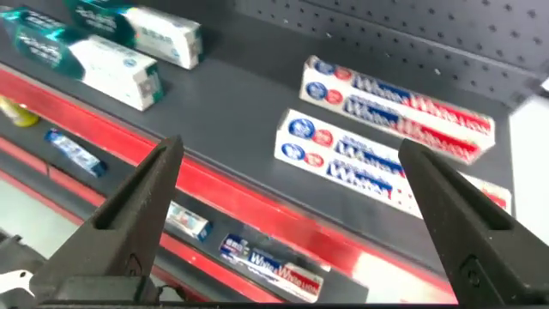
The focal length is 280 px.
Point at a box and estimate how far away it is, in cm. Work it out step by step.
Location: (408, 115)
Endpoints: (302, 79), (493, 145)
Span in pixels = sqrt((493 - 302)**2 + (145 - 79)**2) = 202 px
Real span ~ 21.4 cm
Depth = focal length * real span / span in pixels = 280 * 21.4 / 202 = 29.7 cm
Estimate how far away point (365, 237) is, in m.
0.259
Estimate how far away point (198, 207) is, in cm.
71.7
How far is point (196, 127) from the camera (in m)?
0.322
